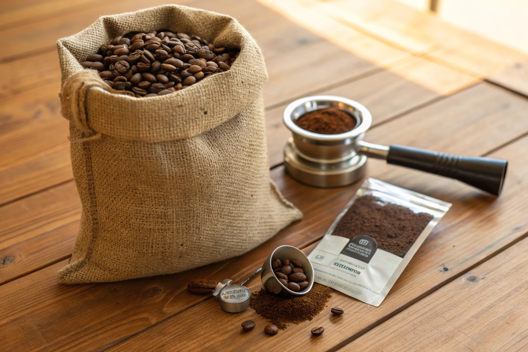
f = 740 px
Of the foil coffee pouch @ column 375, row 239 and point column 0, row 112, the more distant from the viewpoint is point column 0, row 112.
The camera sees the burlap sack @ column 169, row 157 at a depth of 59.7 centimetres.
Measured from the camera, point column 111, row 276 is 65.0 centimetres away.
